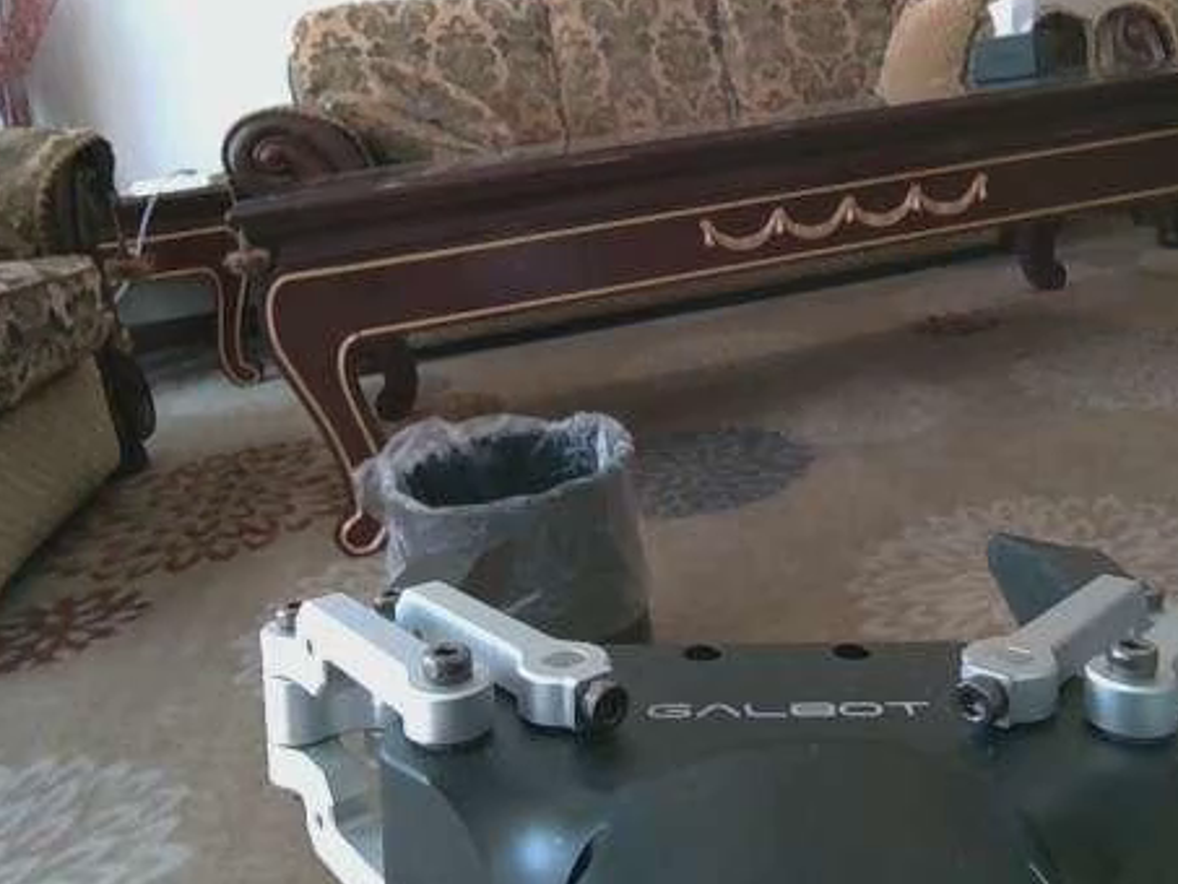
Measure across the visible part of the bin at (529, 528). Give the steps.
Physical size ≈ 21.2 cm
Edges: (387, 532), (639, 525)
Apparent size = √((639 - 387)² + (532 - 525)²) = 252 px
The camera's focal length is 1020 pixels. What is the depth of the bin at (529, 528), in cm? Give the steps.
Depth = focal length × physical size / apparent size = 1020 × 21.2 / 252 = 85.8 cm
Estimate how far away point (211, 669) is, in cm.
112.5
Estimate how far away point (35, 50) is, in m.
2.902
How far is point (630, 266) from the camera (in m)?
1.395
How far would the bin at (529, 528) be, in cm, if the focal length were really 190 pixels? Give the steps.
Depth = focal length × physical size / apparent size = 190 × 21.2 / 252 = 16.0 cm
